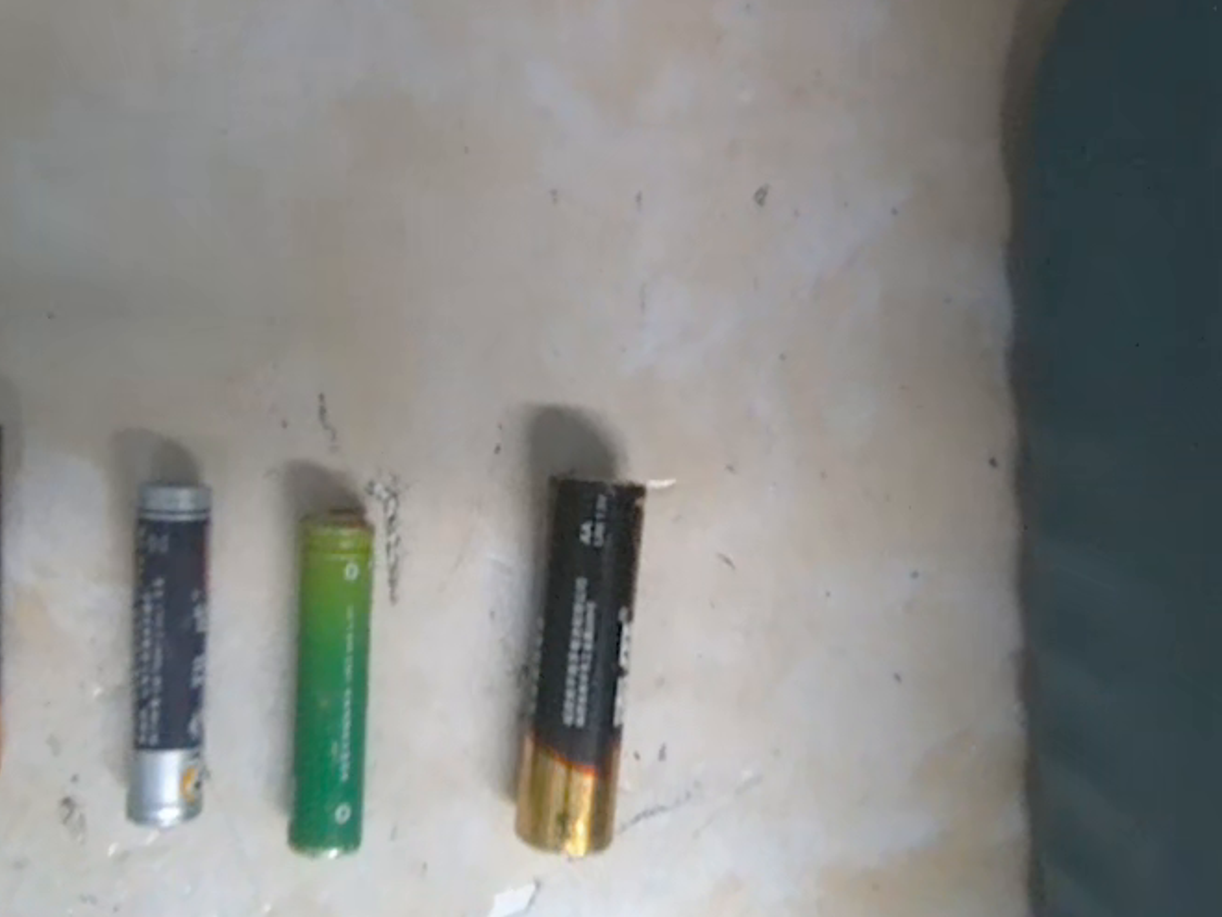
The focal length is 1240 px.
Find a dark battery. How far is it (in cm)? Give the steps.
Position in the image: (598, 508)
Edges: (561, 853), (599, 481)
Span in the image = √((599 − 561)² + (853 − 481)²) = 374 px
Real span ≈ 4.8 cm
Depth = focal length × real span / span in the image = 1240 × 4.8 / 374 = 15.9 cm
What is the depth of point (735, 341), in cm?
18.5
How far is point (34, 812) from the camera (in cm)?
16.8
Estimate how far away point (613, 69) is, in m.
0.180
